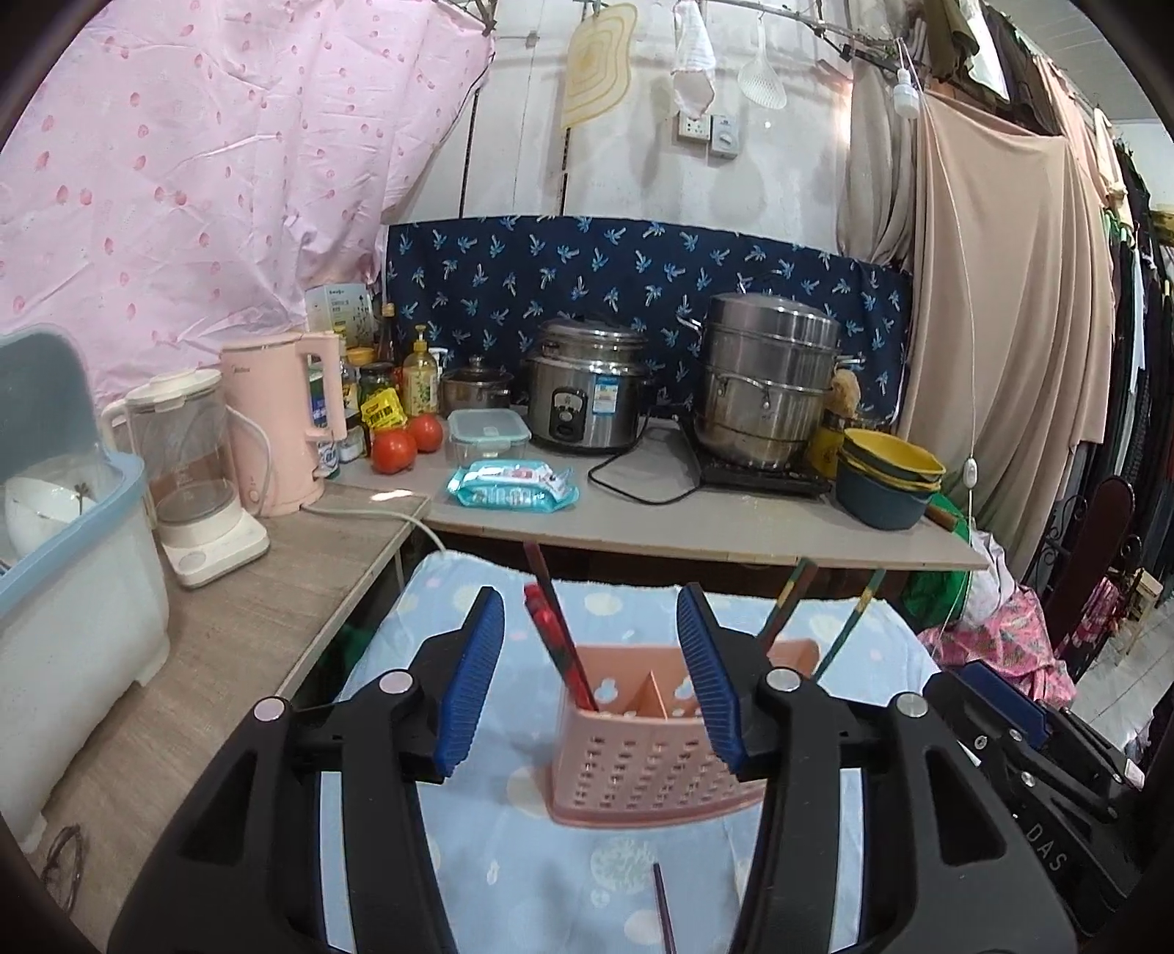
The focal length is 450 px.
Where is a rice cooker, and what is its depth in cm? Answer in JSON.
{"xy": [588, 393], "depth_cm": 86.4}
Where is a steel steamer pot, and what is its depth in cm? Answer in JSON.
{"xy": [771, 379], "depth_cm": 75.2}
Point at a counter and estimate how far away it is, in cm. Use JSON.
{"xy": [734, 529], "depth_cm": 70.2}
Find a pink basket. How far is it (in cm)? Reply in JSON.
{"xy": [646, 764], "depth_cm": 23.6}
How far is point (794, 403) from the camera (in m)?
0.764
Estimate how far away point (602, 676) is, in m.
0.279
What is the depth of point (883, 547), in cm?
67.9
